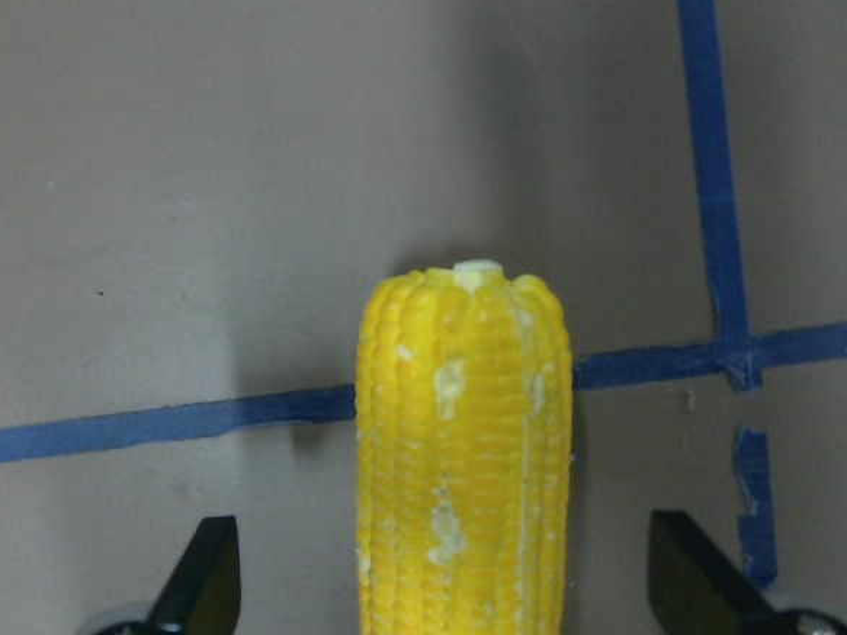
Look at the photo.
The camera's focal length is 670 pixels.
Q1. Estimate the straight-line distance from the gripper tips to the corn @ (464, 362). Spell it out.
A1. Five centimetres.

